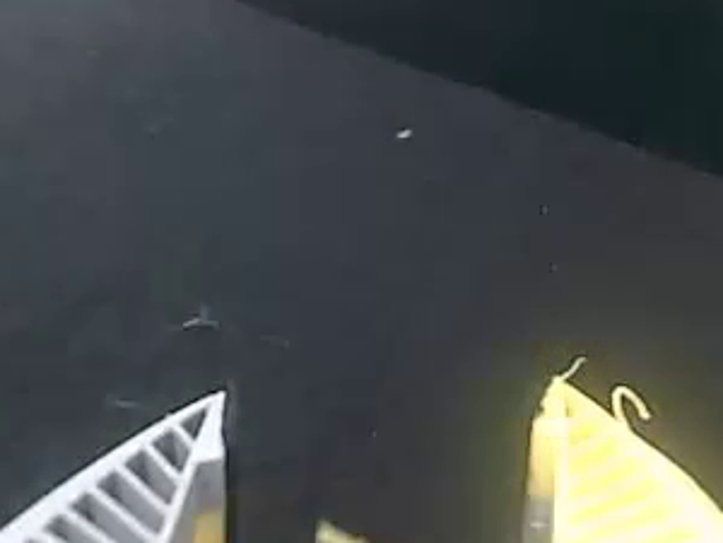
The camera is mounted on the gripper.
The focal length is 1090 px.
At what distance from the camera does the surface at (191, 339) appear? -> 38.9 cm
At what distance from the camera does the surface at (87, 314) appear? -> 38.9 cm
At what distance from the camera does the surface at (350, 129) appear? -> 50.3 cm
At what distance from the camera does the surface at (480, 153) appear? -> 50.7 cm
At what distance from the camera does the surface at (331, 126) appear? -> 50.2 cm
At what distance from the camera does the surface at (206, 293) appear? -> 40.7 cm
